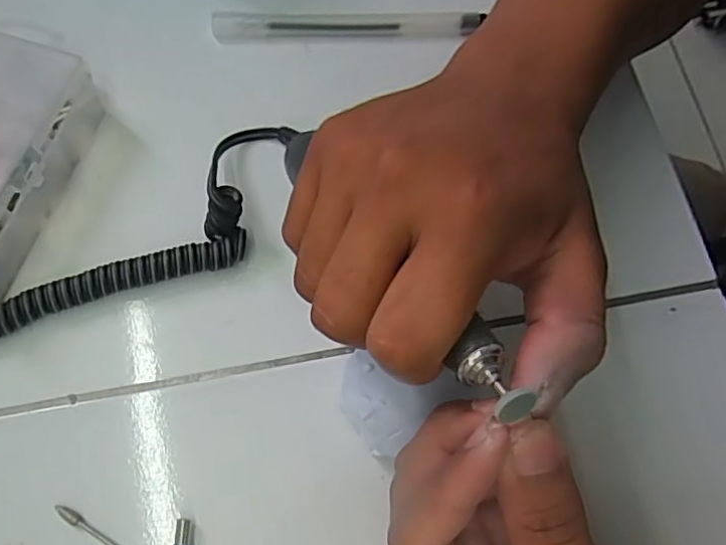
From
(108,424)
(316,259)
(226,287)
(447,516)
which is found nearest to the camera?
(447,516)

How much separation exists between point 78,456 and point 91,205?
0.119 m

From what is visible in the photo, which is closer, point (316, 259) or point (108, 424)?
point (316, 259)

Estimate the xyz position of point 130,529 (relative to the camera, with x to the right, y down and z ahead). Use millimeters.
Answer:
(-96, 106, 224)

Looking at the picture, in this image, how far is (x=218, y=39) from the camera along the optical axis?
0.313 m

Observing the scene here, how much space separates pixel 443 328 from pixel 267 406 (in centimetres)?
11.6

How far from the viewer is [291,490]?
0.240 m

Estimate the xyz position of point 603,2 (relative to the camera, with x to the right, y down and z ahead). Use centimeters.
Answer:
(8.8, -9.9, 24.8)

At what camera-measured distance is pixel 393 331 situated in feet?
0.537

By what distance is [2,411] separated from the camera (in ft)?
0.767

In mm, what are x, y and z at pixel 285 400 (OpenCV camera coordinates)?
(-35, 57, 254)

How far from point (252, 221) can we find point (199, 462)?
116 millimetres

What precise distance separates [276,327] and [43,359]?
0.105 meters

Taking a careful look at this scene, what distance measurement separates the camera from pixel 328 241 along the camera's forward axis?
197 mm

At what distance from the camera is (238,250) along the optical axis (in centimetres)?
26.5

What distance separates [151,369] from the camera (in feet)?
0.820

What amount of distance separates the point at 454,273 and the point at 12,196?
0.187m

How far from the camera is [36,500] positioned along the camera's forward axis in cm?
22.2

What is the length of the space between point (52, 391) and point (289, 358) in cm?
10.5

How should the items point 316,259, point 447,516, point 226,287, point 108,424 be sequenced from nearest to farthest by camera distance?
point 447,516 < point 316,259 < point 108,424 < point 226,287

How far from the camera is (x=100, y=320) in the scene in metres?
0.254

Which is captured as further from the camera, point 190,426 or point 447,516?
point 190,426

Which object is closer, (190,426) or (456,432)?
(456,432)
